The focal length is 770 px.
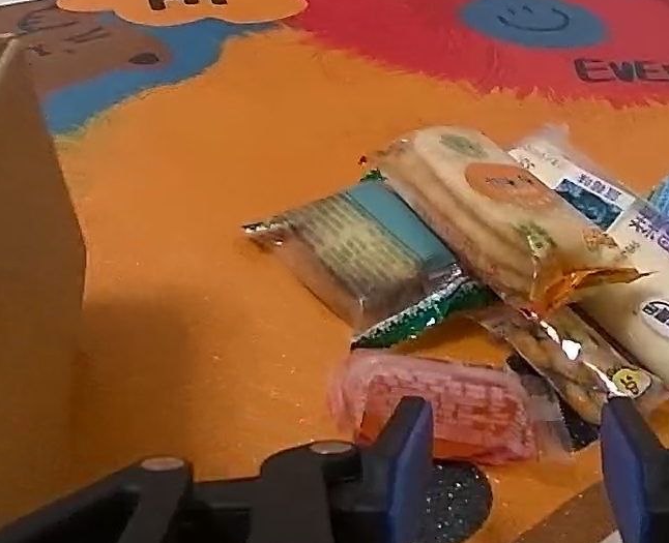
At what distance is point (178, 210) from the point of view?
1.007 ft

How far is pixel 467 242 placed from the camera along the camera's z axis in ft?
0.767

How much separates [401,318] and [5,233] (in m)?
0.125

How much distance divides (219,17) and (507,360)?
305mm

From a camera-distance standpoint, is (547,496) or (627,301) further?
(627,301)

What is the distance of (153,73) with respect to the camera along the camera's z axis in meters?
0.395

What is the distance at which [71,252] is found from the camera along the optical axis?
21.9cm

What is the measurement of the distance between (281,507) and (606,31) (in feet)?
1.445

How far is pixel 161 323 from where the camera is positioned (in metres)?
0.260

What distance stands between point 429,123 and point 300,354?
15.6 centimetres

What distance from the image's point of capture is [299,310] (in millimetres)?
265

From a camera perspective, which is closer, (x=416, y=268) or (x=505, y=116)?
(x=416, y=268)

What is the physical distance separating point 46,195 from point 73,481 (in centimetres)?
8.0

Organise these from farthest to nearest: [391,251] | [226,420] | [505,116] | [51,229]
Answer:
[505,116], [391,251], [226,420], [51,229]

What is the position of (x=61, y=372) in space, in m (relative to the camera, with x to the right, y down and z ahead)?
(-0.076, 0.028, 0.202)

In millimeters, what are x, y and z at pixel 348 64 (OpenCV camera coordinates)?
(5, -110, 403)

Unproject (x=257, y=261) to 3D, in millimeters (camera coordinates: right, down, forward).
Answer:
(-29, -4, 284)

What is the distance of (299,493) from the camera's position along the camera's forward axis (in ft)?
0.311

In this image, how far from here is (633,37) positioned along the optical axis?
45.0 cm

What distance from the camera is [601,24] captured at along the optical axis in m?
0.463

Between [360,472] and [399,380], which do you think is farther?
[399,380]

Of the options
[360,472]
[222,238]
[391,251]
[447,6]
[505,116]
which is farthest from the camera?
[447,6]

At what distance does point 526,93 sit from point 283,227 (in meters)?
0.175
